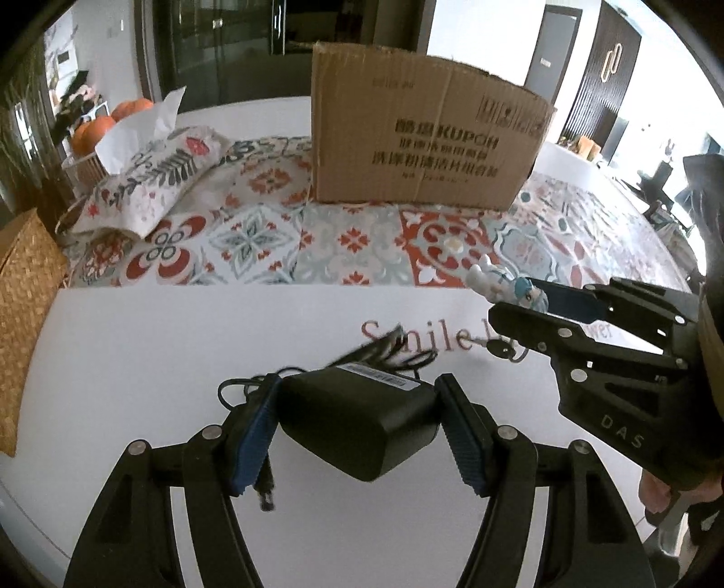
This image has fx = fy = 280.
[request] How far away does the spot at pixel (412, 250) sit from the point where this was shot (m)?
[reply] 0.234 m
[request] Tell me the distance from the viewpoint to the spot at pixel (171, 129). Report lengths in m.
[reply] 0.234 m
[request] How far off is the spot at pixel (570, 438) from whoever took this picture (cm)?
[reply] 14.8 cm
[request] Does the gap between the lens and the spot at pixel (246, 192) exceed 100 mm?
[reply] yes
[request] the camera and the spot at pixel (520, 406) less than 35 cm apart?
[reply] yes
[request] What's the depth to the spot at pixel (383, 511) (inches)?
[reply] 4.9 in
